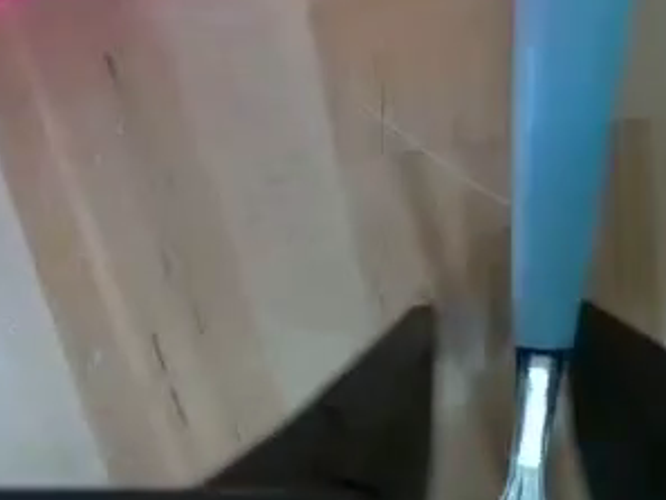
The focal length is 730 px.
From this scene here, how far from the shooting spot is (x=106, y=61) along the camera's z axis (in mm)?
97

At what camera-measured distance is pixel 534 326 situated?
0.093 metres

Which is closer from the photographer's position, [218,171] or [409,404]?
[409,404]

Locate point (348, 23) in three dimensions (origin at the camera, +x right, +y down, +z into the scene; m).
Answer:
(0.002, -0.029, 0.093)

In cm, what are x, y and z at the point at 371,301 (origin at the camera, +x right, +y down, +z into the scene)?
(0.6, 0.7, 10.7)

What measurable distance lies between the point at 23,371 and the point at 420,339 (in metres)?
0.061

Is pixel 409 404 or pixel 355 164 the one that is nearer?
pixel 409 404

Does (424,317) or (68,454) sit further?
(68,454)

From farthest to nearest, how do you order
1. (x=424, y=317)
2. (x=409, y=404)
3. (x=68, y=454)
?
(x=68, y=454)
(x=424, y=317)
(x=409, y=404)

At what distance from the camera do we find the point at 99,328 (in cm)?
11.2

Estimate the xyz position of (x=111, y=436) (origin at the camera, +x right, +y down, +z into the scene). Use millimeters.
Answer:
(-33, 28, 119)

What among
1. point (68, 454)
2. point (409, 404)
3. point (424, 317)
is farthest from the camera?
point (68, 454)

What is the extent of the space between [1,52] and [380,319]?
0.062m

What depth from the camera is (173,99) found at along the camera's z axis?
3.88 inches

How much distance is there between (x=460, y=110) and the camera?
0.096 m

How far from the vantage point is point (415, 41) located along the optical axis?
0.093 m

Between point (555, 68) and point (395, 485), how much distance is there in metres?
0.050

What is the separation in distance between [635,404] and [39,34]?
8.5cm

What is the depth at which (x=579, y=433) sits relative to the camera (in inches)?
3.72

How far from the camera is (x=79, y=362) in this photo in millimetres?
114

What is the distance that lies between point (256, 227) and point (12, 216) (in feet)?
0.109

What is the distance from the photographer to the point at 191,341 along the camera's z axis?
0.112 metres

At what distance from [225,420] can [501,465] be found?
0.144ft
